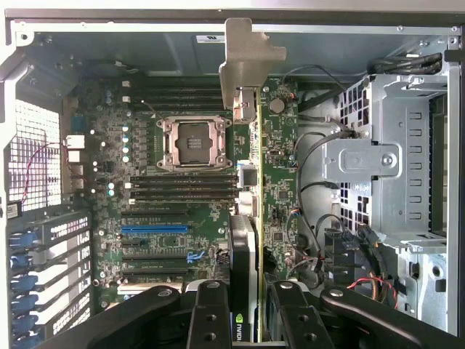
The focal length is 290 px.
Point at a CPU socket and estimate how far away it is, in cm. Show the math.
Pixel: (194, 139)
Edges: (164, 144), (225, 142)
Size in pixels = √((225 − 164)² + (144 − 142)²) = 61 px
Real size ≈ 8.4 cm
Depth = focal length × real size ÷ size in pixels = 290 × 8.4 ÷ 61 = 39.9 cm
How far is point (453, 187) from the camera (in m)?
0.26
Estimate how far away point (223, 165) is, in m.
0.39
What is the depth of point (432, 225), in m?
0.32
